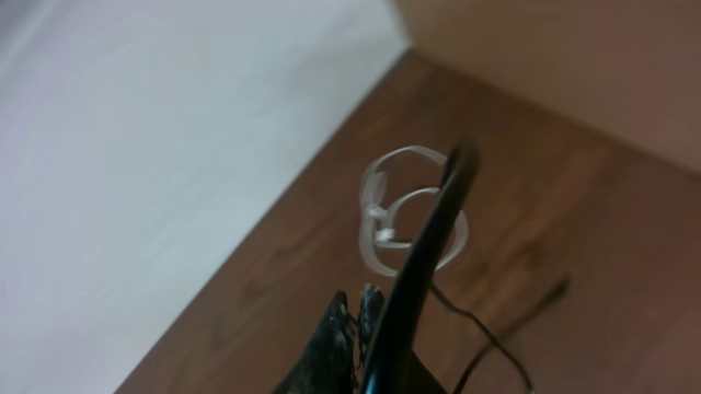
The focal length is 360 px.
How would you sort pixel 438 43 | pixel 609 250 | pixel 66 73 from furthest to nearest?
1. pixel 438 43
2. pixel 609 250
3. pixel 66 73

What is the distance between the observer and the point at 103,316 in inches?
19.63

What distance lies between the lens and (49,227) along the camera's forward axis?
0.387 m

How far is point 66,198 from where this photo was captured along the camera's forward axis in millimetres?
381

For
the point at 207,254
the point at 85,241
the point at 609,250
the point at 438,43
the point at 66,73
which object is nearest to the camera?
the point at 66,73

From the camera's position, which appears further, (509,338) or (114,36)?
(509,338)

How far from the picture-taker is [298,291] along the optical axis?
0.515m

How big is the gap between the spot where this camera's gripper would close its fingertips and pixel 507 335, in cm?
35.6

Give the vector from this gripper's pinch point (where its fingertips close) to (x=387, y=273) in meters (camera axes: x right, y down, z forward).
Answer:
(0.052, 0.067, 0.371)

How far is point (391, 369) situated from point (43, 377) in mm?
651

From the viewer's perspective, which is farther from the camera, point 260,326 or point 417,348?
point 260,326

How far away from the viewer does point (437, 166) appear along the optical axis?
0.487 metres

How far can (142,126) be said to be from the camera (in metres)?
0.391

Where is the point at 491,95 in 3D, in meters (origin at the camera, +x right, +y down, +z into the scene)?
(0.198, -0.137, 0.488)

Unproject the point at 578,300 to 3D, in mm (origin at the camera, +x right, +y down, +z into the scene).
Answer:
(241, 109, 366)

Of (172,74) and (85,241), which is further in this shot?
(85,241)

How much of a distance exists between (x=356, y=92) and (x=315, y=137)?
0.319 feet

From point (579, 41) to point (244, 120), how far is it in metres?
0.380

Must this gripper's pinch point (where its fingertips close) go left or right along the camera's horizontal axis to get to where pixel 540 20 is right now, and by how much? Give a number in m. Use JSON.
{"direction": "right", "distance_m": 0.181}

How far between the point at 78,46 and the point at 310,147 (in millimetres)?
321

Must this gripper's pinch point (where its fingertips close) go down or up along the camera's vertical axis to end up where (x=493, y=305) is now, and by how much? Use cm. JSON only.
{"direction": "down", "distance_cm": 9.0}

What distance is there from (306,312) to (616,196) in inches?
15.87

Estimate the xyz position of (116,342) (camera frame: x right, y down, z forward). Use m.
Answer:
(-0.354, 0.225, 0.540)

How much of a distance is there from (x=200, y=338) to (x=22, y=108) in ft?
1.301

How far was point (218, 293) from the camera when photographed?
1.896ft

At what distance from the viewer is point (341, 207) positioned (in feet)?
1.745

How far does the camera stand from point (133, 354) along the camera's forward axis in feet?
1.895
